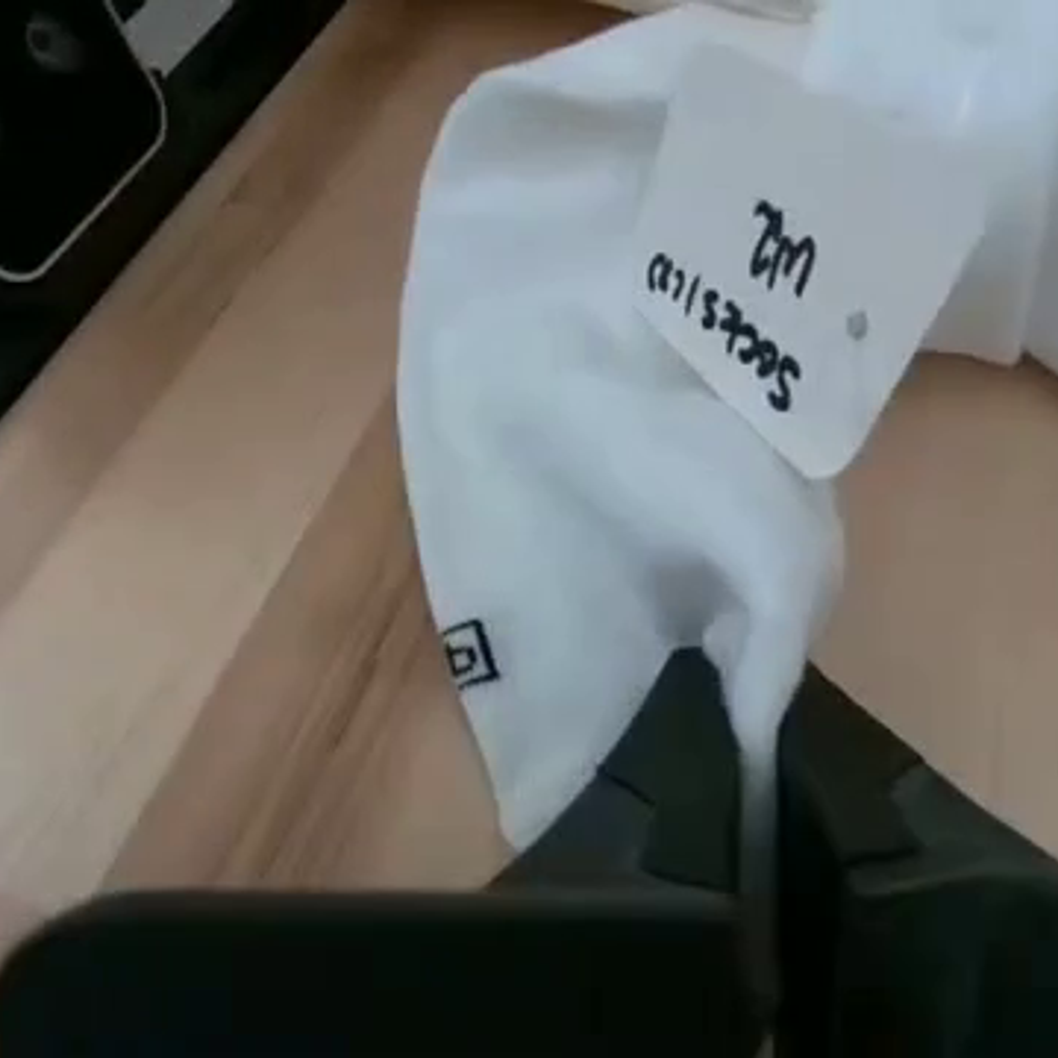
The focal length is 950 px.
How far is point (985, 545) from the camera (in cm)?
12.1
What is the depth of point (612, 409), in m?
0.115
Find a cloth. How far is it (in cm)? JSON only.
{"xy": [630, 539], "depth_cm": 10.9}
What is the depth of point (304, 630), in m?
0.120
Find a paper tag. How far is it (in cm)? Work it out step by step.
Location: (806, 230)
Edges: (714, 389), (854, 107)
Apparent span = sqrt((854 - 714)**2 + (389 - 107)**2) = 315 px
Actual span ~ 3.4 cm
Depth = focal length * actual span / apparent span = 950 * 3.4 / 315 = 10.3 cm
